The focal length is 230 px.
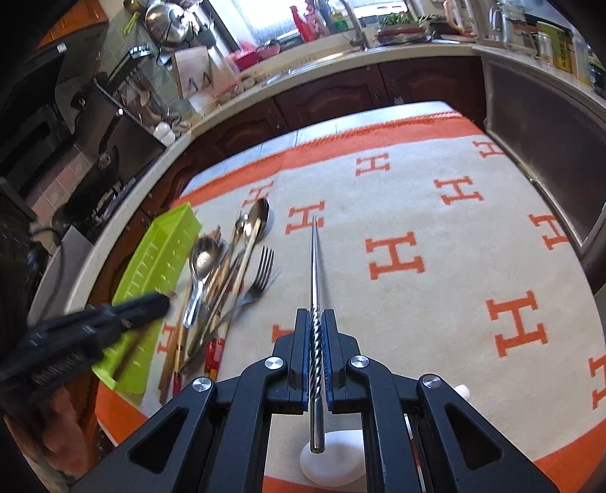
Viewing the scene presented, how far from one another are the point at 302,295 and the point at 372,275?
66 millimetres

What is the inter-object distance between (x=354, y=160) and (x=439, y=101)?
2.266ft

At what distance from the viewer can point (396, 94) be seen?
65.2cm

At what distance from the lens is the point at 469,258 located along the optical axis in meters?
0.169

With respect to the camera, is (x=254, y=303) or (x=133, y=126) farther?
(x=133, y=126)

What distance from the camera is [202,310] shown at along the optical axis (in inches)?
9.62

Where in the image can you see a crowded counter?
[341, 64]

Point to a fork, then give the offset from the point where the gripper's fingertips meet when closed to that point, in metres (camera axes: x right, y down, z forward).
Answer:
(261, 273), offset (-0.055, -0.019, 0.115)

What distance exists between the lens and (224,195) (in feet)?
1.378

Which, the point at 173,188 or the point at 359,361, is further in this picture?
the point at 173,188

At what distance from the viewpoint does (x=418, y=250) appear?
7.74 inches

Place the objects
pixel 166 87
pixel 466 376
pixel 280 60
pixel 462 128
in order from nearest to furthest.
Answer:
pixel 466 376 → pixel 462 128 → pixel 166 87 → pixel 280 60

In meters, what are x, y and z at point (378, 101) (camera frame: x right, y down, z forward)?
(0.242, -0.566, 0.683)

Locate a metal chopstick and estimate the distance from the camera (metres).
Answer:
(315, 265), 0.212 metres

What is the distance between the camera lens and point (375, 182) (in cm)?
27.3

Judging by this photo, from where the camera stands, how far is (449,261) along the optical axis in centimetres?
17.7

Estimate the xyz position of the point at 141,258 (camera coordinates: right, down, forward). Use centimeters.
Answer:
(-32.6, 0.4, 35.5)

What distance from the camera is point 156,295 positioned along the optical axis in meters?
0.169

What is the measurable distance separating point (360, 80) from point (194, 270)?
0.792 m

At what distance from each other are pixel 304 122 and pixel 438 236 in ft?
2.522
